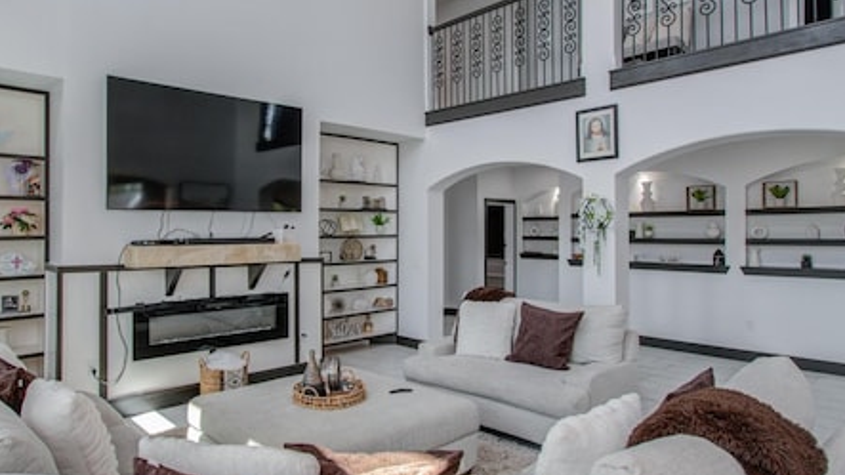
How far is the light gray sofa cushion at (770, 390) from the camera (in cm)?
189.9
